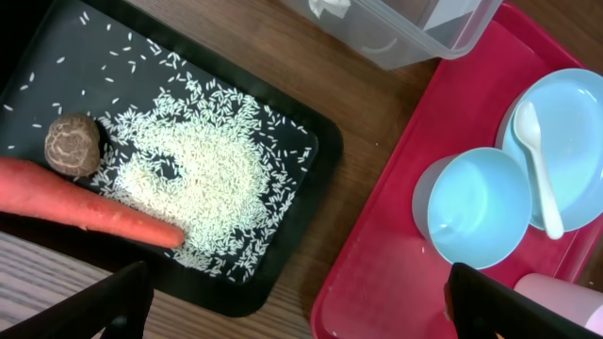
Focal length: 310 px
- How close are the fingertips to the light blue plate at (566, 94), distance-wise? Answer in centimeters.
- The light blue plate at (566, 94) is 42.5 cm away.
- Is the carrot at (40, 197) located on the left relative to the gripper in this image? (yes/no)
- yes
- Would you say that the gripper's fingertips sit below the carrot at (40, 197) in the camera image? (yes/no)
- Yes.
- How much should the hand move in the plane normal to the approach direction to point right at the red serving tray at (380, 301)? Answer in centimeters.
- In the end effector's frame, pointing the fingers straight at the red serving tray at (380, 301) calls for a shift of 8.5 cm right and 20.1 cm down.
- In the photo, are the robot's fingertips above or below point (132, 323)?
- The robot's fingertips appear above point (132, 323) in the photo.
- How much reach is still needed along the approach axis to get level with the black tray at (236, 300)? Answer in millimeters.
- Something like 131 mm.
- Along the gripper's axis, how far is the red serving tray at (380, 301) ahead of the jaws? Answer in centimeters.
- Approx. 16.3 cm.
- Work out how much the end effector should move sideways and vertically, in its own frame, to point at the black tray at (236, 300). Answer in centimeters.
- To center the black tray at (236, 300) on the tool axis, the gripper moves 6.1 cm left and 16.2 cm down.
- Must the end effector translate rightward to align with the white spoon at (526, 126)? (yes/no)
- yes
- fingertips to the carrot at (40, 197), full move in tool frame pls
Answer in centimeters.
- The hand-frame displacement from the fingertips to the carrot at (40, 197) is 19.0 cm left, 4.2 cm down and 11.8 cm forward.
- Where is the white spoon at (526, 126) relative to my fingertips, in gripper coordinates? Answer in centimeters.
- In the gripper frame, the offset from the fingertips to the white spoon at (526, 126) is 24.6 cm right, 3.1 cm down and 25.0 cm forward.
